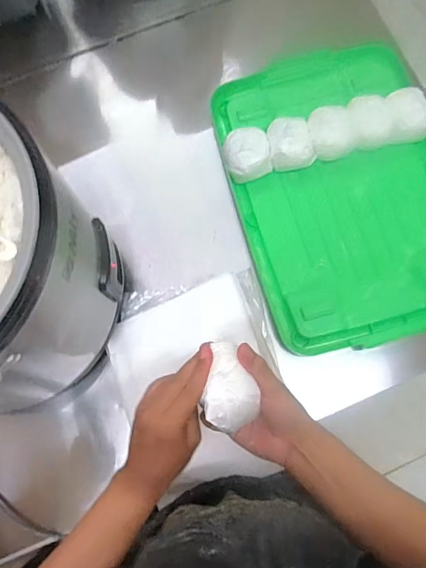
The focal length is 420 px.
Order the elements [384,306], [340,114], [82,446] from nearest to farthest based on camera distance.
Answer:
[384,306] < [340,114] < [82,446]

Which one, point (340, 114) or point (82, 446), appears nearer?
point (340, 114)

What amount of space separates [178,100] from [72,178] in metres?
0.355

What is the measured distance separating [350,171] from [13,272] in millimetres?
609

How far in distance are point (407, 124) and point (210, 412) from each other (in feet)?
2.031

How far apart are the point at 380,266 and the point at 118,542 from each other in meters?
0.572

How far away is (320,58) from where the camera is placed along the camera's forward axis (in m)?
0.834

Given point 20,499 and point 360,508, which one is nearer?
point 360,508

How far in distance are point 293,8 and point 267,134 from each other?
36.1cm

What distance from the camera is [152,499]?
1.369ft

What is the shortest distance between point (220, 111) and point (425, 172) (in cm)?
39.2

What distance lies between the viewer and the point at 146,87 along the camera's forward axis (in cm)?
100.0

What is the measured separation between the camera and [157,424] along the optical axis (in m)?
0.430

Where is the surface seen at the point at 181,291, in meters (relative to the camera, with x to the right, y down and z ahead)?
(-0.054, 0.014, 0.741)

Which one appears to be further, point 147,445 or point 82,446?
point 82,446

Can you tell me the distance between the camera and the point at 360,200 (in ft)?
2.528

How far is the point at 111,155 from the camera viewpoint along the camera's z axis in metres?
0.856

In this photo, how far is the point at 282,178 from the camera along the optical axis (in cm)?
78.2

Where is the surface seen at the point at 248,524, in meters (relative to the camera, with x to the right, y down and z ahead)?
(0.035, 0.235, 0.401)

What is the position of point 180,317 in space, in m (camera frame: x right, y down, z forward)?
(-0.056, 0.059, 0.732)

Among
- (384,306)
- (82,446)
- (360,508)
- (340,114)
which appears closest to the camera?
(360,508)

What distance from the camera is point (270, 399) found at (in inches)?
17.39

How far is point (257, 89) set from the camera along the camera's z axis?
2.672ft
